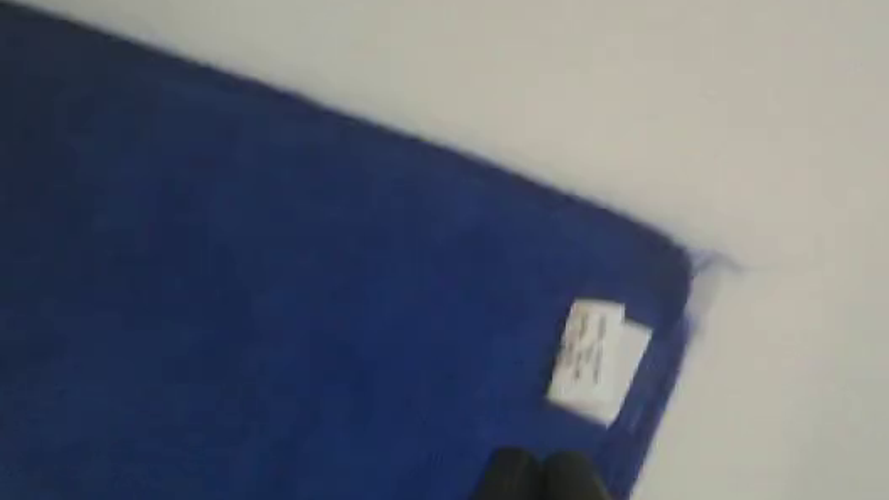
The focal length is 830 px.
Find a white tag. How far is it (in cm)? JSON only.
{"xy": [600, 356], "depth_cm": 21.0}
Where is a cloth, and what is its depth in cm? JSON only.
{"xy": [282, 312], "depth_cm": 21.7}
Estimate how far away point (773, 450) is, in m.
0.20
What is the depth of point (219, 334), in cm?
21.7
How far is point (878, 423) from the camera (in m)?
0.20
